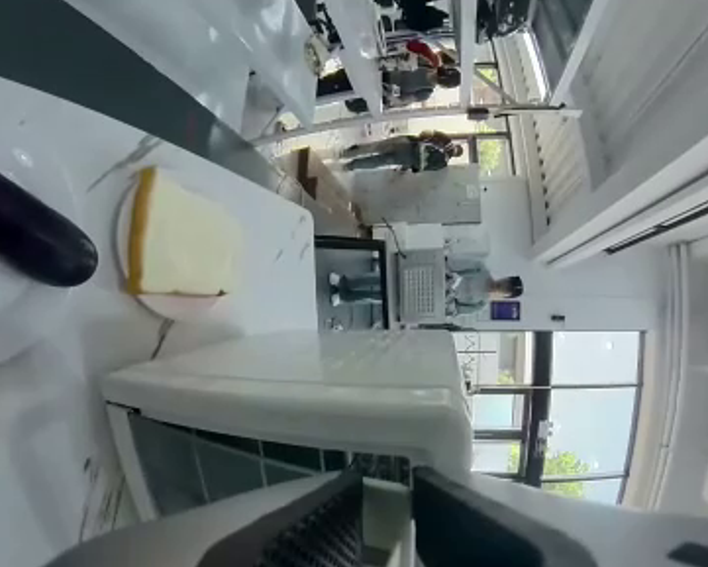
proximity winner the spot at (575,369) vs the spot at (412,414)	The spot at (412,414).
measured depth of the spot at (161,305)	0.25 metres.
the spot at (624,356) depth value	3.69 metres.
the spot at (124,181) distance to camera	0.23 metres.
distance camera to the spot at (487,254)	4.30 metres.
